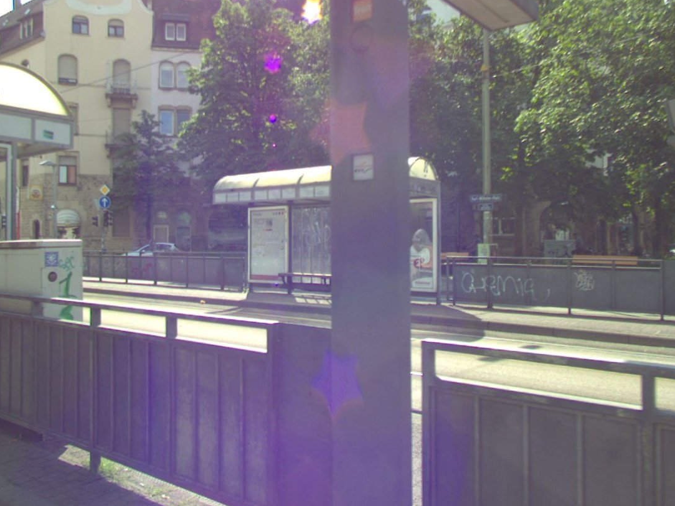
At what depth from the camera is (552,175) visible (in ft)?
80.0

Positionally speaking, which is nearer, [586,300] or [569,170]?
[586,300]

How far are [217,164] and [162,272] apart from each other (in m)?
10.6

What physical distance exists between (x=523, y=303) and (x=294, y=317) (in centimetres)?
423

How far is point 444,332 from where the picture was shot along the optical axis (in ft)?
33.4

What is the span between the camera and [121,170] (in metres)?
38.2

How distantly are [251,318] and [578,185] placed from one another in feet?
62.5

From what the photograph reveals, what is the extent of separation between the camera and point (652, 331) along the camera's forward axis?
9312mm

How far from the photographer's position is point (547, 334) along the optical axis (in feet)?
32.3

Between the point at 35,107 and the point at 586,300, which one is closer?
the point at 35,107

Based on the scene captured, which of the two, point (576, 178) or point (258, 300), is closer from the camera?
point (258, 300)

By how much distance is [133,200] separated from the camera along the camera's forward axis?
38.8m

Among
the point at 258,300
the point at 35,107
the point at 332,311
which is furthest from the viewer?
the point at 258,300

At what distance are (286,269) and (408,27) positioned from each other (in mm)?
12838

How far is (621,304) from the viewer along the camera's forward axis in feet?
36.4

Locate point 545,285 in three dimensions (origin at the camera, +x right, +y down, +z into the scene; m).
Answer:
(3.72, 0.56, 11.74)

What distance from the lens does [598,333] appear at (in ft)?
31.0

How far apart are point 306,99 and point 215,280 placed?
414 inches

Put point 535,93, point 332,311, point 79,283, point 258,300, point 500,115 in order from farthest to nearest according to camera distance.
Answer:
point 500,115 > point 535,93 > point 258,300 > point 332,311 > point 79,283

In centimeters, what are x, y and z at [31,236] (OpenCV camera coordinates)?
(-213, -11, 412)

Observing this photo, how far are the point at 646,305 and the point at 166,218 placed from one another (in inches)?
1463

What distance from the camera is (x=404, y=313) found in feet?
37.1

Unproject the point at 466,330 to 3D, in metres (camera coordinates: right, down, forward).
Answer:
(2.02, 1.20, 10.30)
